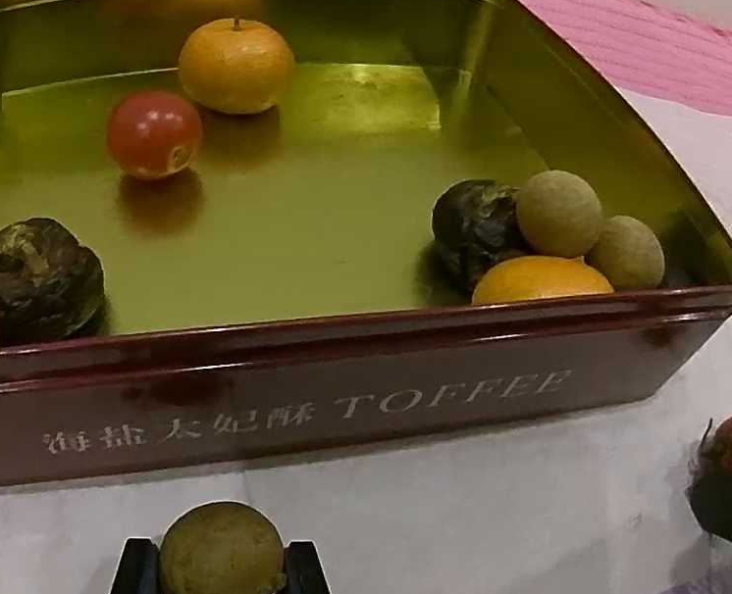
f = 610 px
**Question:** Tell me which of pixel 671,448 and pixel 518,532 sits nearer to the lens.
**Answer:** Pixel 518,532.

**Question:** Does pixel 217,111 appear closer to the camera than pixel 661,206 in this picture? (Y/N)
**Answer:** N.

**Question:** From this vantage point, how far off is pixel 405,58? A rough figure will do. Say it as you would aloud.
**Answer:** Two hundred sixty-four millimetres.

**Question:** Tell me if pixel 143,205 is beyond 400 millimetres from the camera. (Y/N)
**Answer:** N.

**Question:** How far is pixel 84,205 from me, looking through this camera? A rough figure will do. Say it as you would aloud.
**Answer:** One hundred seventy-seven millimetres.

